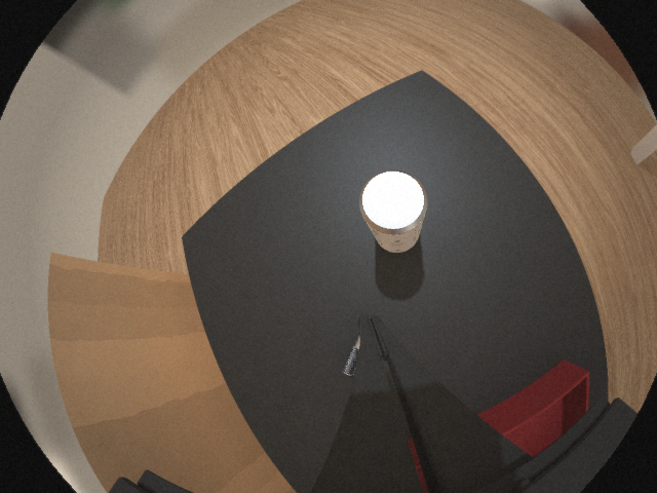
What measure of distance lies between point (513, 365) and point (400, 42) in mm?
2111

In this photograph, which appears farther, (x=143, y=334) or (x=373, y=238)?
(x=143, y=334)

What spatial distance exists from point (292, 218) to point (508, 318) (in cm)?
38.2

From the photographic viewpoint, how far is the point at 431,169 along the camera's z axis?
0.303 meters

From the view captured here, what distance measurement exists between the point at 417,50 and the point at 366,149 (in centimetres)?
166.5

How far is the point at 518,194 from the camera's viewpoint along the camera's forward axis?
0.247m

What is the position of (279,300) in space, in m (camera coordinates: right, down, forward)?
(-0.081, 0.089, 0.349)

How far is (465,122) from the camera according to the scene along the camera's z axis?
293 mm

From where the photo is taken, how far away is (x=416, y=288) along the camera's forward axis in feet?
0.931

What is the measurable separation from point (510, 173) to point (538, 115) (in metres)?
1.369

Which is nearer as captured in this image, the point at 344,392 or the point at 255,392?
the point at 344,392

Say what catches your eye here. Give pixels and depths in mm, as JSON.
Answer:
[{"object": "can", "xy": [394, 209], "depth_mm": 191}]

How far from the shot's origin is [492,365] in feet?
0.727

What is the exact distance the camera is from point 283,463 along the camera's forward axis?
286 mm

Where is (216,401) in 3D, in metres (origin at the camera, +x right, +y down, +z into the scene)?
(-0.329, 0.452, 0.469)

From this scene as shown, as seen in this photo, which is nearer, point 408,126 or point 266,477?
point 408,126

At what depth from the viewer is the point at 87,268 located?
310 mm

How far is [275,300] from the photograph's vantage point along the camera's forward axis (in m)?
0.352
